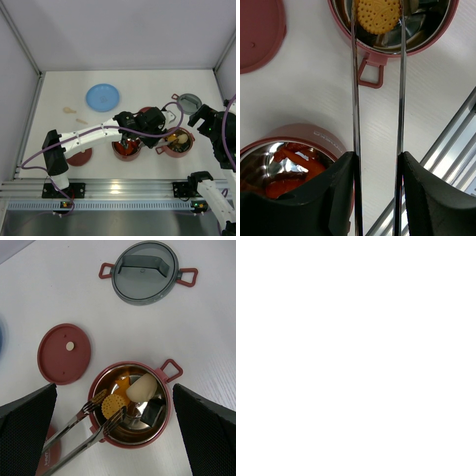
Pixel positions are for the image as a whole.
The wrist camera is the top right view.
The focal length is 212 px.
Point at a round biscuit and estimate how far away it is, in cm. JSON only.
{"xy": [377, 15], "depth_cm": 23.0}
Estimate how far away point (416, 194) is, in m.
0.090
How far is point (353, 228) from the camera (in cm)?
35.6
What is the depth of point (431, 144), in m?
0.336
